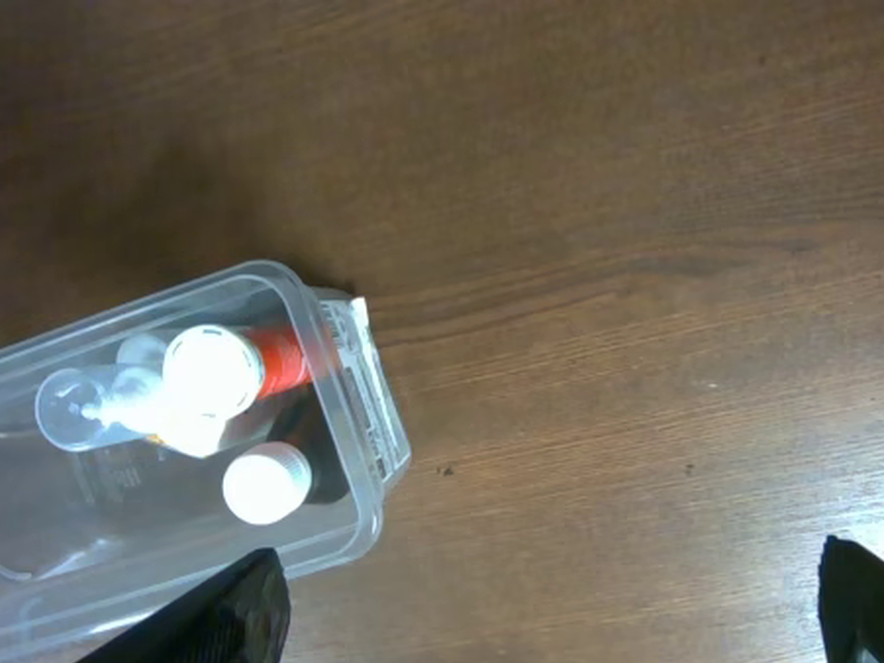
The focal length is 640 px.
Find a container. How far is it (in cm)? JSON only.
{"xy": [59, 538], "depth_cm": 39.3}
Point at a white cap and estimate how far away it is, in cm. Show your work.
Pixel: (269, 471)
Edge pixels: (230, 508), (305, 458)
Size in pixels = sqrt((305 - 230)^2 + (508 - 458)^2) = 90 px
True size: about 3.5 cm
Distance from the camera = focal length * true size / size in pixels = 640 * 3.5 / 90 = 24.9 cm
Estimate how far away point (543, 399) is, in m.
0.355
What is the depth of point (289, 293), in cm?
26.3
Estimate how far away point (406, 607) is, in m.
0.375
